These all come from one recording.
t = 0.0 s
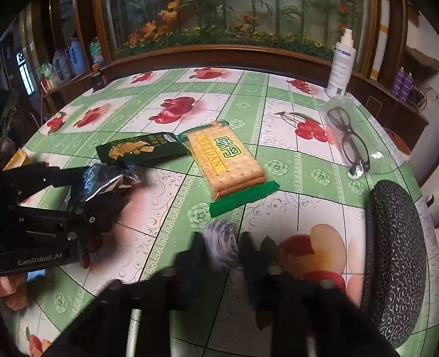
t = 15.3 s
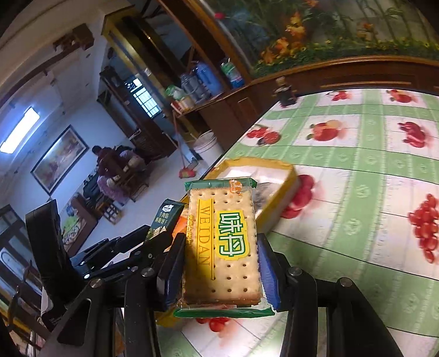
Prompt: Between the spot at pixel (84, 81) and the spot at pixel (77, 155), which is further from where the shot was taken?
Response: The spot at pixel (77, 155)

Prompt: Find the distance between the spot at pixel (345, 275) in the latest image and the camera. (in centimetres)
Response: Around 13.3 centimetres

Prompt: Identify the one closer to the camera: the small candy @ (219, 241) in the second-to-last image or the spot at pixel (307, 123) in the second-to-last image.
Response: The small candy @ (219, 241) in the second-to-last image

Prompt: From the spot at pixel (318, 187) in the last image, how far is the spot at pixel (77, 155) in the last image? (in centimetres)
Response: Around 533.3 centimetres

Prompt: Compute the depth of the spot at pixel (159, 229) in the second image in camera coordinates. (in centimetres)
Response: Around 20.2 centimetres

